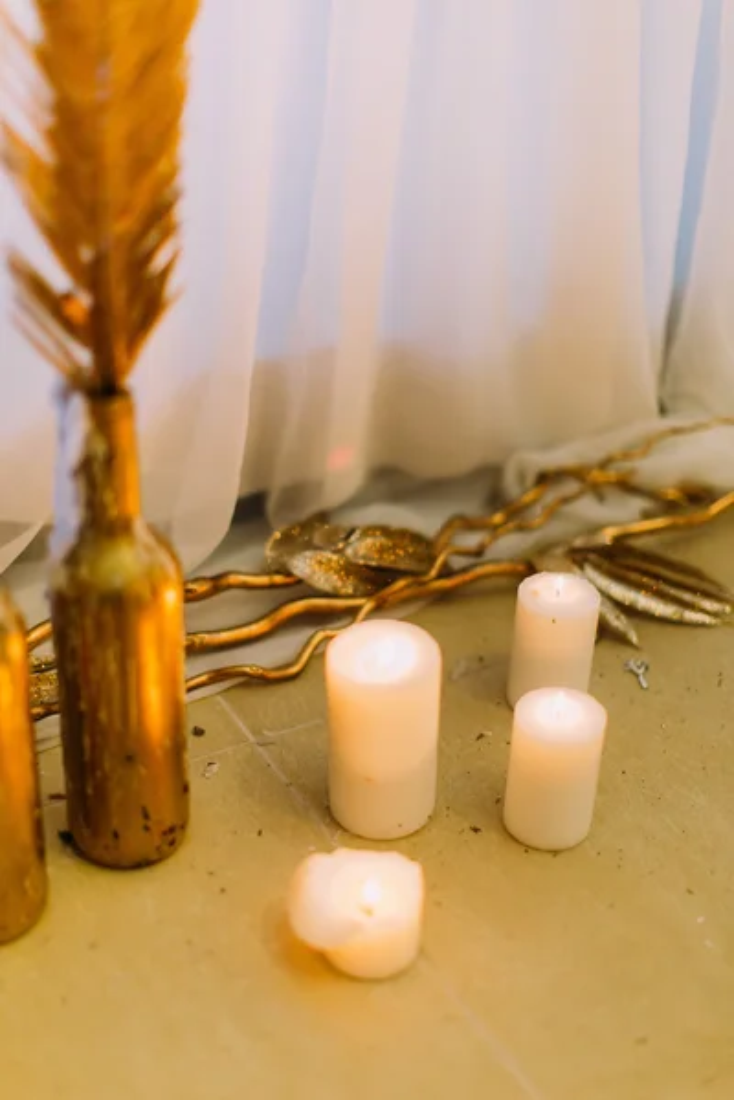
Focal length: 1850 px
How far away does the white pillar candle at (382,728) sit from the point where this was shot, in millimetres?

1147 mm from the camera.

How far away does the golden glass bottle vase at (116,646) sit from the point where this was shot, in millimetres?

1065 mm from the camera.

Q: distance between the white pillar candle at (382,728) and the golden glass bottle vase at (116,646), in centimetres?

About 18.3 cm apart.

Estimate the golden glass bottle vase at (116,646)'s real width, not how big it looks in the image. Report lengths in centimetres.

Roughly 7.3 cm.

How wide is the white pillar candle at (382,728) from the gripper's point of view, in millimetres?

The white pillar candle at (382,728): about 68 mm.

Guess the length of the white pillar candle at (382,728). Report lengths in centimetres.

13.7 cm, roughly.

